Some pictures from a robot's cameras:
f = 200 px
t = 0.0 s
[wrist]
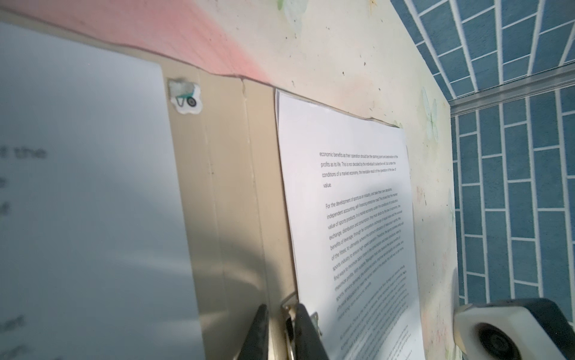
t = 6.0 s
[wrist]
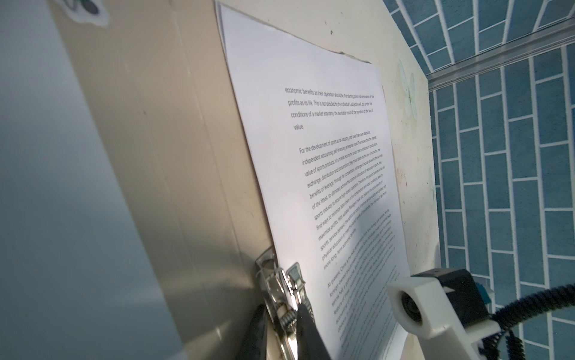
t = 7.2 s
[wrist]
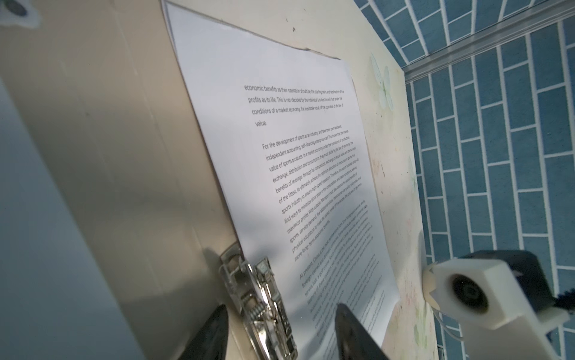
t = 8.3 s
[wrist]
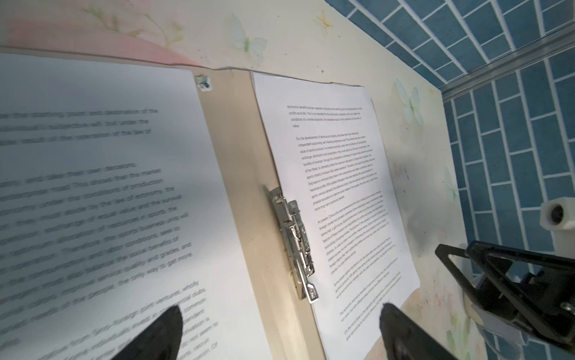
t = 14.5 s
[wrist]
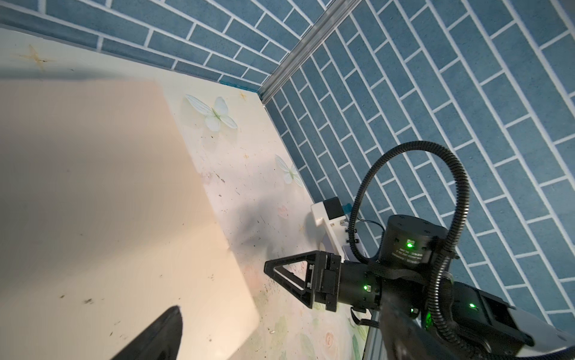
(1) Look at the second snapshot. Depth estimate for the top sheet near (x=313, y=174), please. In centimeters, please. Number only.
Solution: 13.2
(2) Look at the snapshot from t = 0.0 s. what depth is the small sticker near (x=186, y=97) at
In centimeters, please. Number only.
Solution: 8.1
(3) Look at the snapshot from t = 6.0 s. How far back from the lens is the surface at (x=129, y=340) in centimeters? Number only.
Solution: 6.0
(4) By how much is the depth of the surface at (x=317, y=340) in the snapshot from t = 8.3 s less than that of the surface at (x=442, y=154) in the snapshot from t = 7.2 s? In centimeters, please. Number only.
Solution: 33.6
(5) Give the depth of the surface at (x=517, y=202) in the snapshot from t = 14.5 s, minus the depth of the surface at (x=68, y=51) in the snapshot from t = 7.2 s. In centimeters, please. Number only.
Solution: 35.3
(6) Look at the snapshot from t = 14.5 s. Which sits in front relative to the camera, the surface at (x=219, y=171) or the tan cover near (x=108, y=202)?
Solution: tan cover near (x=108, y=202)
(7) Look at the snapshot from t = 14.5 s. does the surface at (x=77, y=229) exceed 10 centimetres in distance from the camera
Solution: Yes
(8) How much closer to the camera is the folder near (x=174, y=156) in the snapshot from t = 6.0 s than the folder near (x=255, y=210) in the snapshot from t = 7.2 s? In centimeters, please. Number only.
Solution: 4.6
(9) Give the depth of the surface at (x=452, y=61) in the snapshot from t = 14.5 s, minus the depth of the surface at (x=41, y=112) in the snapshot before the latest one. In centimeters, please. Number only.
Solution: 31.7
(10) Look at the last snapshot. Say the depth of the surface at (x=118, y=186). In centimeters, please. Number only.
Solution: 25.4
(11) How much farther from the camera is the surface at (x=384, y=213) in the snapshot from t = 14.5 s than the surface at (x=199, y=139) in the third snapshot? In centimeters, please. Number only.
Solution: 46.7
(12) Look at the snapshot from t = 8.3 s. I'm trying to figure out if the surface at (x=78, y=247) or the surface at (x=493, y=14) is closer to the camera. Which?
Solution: surface at (x=78, y=247)
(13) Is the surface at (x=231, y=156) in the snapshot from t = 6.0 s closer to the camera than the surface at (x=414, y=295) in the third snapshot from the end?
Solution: Yes
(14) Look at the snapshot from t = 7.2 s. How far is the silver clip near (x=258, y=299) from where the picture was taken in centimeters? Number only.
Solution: 10.9
